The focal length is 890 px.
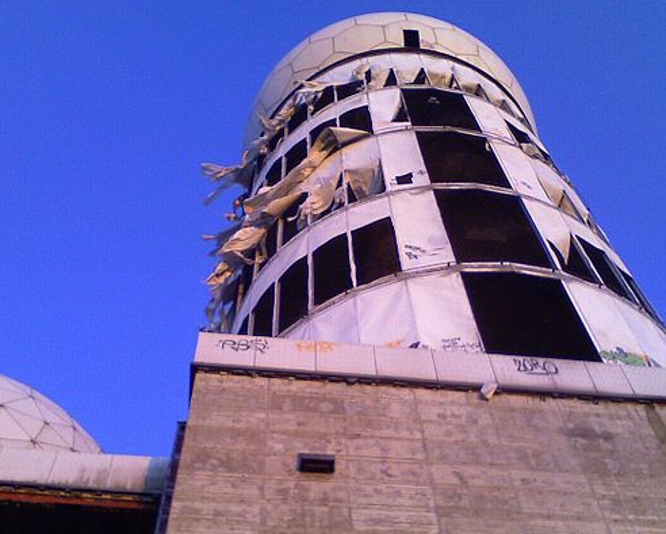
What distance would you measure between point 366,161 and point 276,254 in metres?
3.29

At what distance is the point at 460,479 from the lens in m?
10.8

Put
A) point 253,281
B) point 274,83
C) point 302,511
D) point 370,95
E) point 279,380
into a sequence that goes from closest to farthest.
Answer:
point 302,511 → point 279,380 → point 253,281 → point 370,95 → point 274,83

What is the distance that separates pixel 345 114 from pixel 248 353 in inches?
582

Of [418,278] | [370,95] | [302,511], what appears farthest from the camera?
[370,95]

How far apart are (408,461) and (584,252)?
9705mm

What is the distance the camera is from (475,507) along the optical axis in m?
10.4

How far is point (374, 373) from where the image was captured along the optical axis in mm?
12448

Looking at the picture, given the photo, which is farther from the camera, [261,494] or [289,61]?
[289,61]

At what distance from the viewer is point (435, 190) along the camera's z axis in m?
20.1

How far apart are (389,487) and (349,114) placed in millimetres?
17055

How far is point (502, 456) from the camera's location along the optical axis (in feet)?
36.8

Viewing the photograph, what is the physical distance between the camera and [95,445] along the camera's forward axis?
22472 mm

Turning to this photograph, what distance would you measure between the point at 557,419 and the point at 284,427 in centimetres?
371

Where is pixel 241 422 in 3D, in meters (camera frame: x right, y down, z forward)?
(-1.18, 1.99, 11.37)

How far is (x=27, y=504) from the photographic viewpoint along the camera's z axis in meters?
12.0

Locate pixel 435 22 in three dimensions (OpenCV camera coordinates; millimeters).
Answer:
(3850, -9204, 33493)

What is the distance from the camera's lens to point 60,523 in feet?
40.1

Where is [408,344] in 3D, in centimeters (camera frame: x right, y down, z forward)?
(127, 132, 1498)

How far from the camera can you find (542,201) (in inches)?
822

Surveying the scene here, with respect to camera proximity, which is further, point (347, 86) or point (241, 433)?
point (347, 86)

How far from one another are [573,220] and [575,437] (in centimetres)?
1030

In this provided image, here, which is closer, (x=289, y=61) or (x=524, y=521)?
(x=524, y=521)
